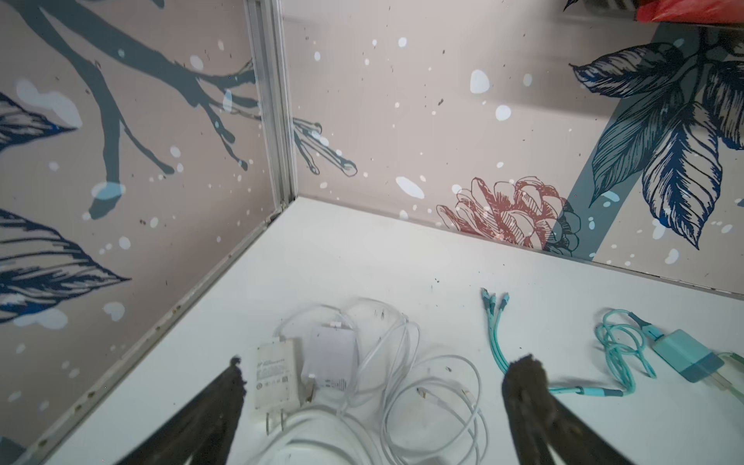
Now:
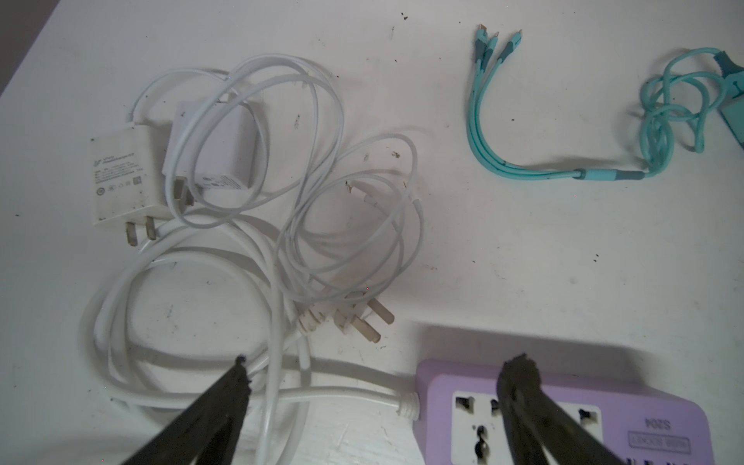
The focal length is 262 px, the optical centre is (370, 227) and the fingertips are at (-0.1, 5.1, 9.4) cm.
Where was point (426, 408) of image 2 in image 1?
out of view
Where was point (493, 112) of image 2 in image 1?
[506, 342]
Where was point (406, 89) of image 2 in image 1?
[447, 324]
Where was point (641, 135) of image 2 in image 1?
[609, 363]
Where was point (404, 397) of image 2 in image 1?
out of view
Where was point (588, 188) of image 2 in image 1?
[588, 401]
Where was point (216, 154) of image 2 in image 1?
[339, 363]
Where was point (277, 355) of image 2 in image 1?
out of view
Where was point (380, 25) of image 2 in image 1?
[424, 283]
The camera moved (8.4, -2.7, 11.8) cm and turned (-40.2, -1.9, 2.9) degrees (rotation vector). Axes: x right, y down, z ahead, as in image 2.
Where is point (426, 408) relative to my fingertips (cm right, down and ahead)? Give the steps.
In image 1: out of view, so can't triangulate
Estimated depth ≈ 14.5 cm
Right of the camera ≈ 3.1 cm
Down from the camera ≈ 9.4 cm
Offset = (right, down, depth) − fingertips = (3.1, 9.4, 14.5) − (-0.1, 5.1, 9.4) = (3.2, 4.3, 5.1) cm
Would closing now pinch that exact spot? no
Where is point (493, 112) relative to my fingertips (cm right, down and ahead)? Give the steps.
In image 1: (506, 342)
Lens distortion: small, but non-square pixels can throw off triangulation
Estimated depth ≈ 21.9 cm
Right of the camera ≈ 10.3 cm
Down from the camera ≈ -9.0 cm
Offset = (right, down, depth) − fingertips = (10.3, -9.0, 21.9) − (-0.1, 5.1, 9.4) = (10.4, -14.1, 12.5) cm
Would closing now pinch that exact spot? no
